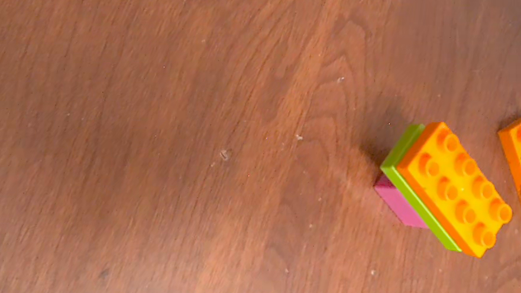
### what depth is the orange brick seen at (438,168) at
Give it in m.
0.205 m

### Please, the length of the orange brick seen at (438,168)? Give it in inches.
2.6 in

